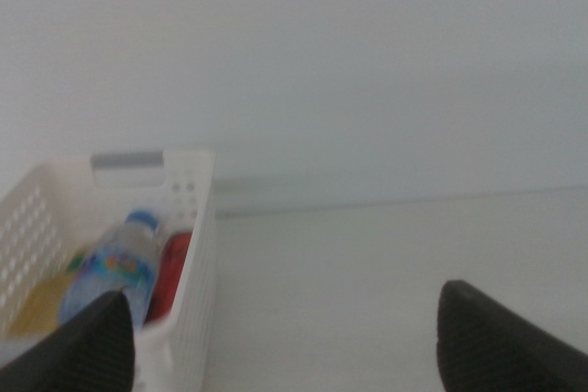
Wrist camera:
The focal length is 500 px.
distance gripper fingertips→the yellowish bottle @ <48, 306>?
39.7 centimeters
